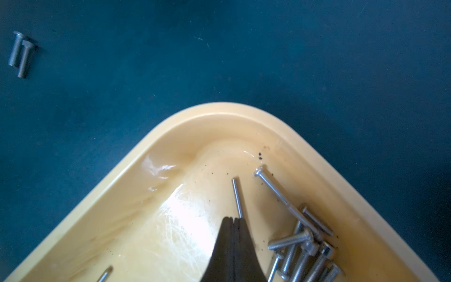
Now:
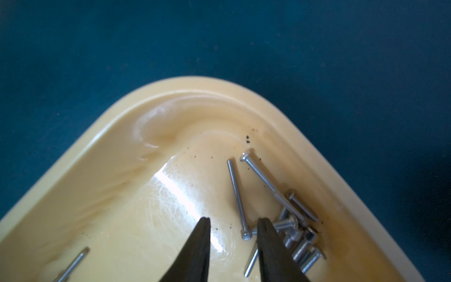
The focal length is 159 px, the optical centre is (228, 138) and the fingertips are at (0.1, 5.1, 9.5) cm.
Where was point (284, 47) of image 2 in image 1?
[288, 75]
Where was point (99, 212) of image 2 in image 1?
[123, 227]
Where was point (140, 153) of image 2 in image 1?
[164, 171]
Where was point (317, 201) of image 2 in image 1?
[330, 215]
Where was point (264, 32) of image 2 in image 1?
[270, 64]
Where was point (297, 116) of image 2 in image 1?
[304, 133]
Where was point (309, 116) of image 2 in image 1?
[315, 133]
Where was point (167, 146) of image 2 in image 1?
[187, 164]
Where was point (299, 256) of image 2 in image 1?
[317, 272]
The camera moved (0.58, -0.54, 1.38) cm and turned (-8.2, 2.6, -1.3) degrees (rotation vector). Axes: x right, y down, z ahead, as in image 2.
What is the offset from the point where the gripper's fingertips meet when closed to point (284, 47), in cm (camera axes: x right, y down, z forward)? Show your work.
Same point in image 1: (288, 75)
Lens distortion: small
With the camera's turn undone = (288, 75) rotated by (8.2, -2.6, 1.3) degrees = (285, 50)
Shift in y = 50 − 47 = 3 px, too small to triangulate
Depth by eye ≈ 12.4 cm
Right of the camera ≈ 4.4 cm
Down from the camera ≈ -6.7 cm
From the fingertips = (right, down, depth) − fingertips = (4.4, -6.7, 12.4) − (0.1, 5.1, 9.5) = (4.3, -11.8, 2.9) cm
Between the fingers? no
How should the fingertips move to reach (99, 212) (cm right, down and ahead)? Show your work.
Same point in image 1: (123, 227)
Lens distortion: small
With the camera's turn undone = (123, 227) rotated by (8.2, -2.6, 1.3) degrees = (118, 199)
Shift in x = 118 − 99 = 19 px
Pixels from centre = 118 − 228 = -110 px
Depth = (focal length × move right − pixels from centre × move ahead) ÷ shift = (159 × 0.58 − (-110) × 1.38) ÷ 19 = (92.22 − (-151.8)) ÷ 19 = 244.02 ÷ 19 = 12.8 cm
Right of the camera ≈ -10.5 cm
Down from the camera ≈ 5.6 cm
From the fingertips = (right, down, depth) − fingertips = (-10.5, 5.6, 12.8) − (0.1, 5.1, 9.5) = (-10.6, 0.5, 3.3) cm
Between the fingers? no
